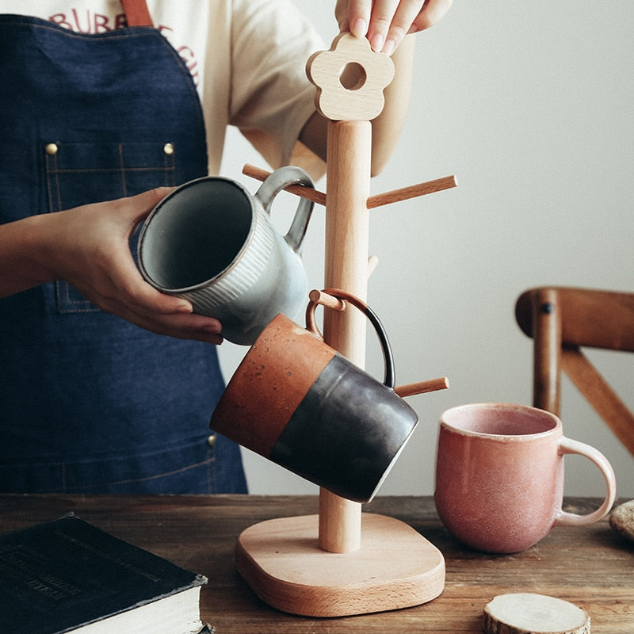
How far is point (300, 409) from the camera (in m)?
0.566
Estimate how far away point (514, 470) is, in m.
0.705
